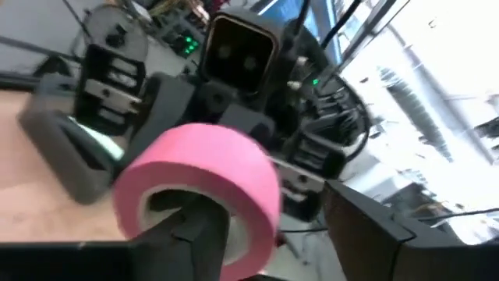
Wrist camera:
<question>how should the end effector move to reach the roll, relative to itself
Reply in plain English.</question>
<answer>2.5 centimetres to the left, 2.4 centimetres up and 2.5 centimetres back in the hand's frame.</answer>
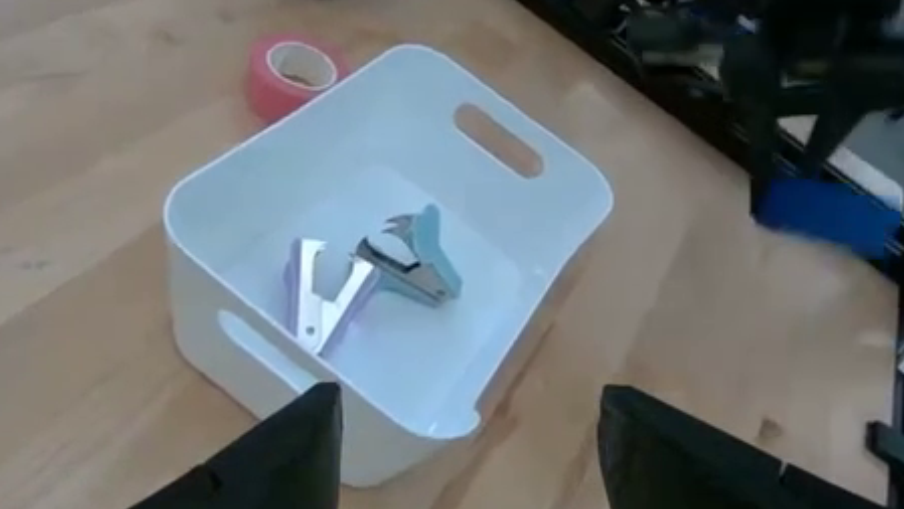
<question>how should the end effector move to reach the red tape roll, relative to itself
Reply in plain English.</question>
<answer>8.0 centimetres to the left, 4.9 centimetres up and 32.8 centimetres forward in the hand's frame.</answer>
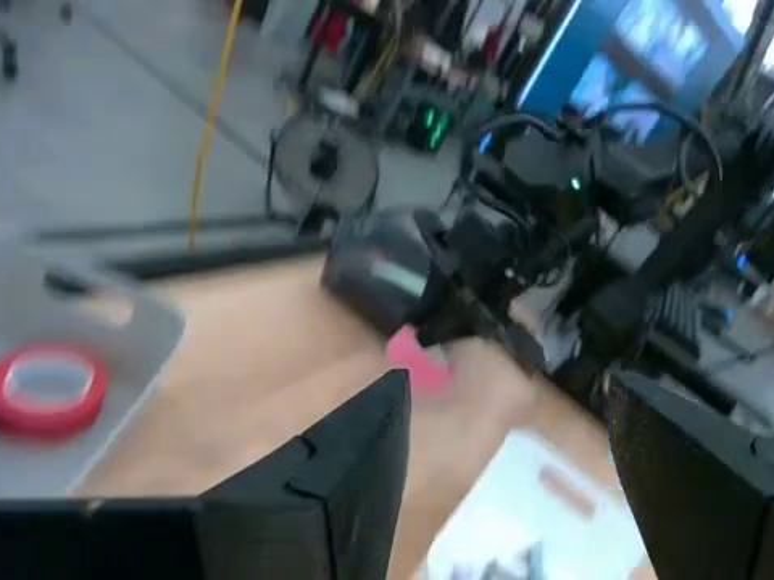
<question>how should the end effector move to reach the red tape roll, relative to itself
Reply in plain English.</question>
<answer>25.7 centimetres to the left, 11.1 centimetres down and 16.0 centimetres forward in the hand's frame.</answer>
